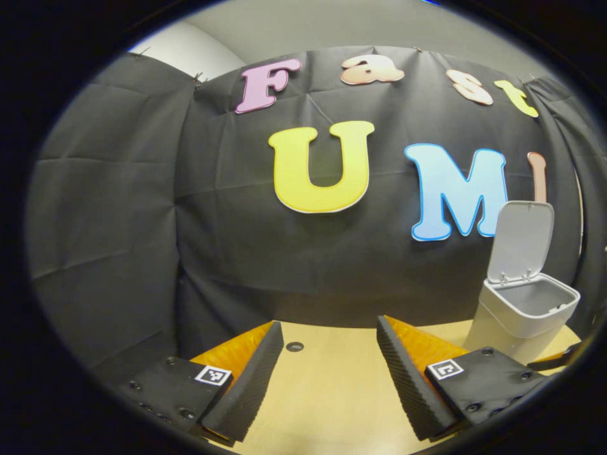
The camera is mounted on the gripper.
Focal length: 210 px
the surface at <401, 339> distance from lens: 9.5 centimeters
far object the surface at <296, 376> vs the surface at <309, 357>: The surface at <309, 357>
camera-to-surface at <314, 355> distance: 49.3 centimeters
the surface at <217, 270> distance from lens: 73.1 centimeters
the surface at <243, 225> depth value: 68.0 centimeters
